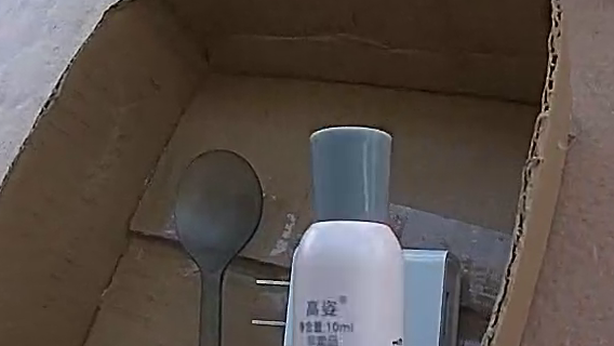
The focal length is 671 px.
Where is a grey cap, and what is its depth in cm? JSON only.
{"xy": [352, 176], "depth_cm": 12.7}
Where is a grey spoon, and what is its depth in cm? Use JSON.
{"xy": [220, 229], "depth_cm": 23.0}
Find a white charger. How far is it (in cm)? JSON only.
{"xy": [435, 299], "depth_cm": 18.0}
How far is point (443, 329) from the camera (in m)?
0.180
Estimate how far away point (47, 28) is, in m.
0.365
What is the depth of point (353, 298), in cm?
11.3
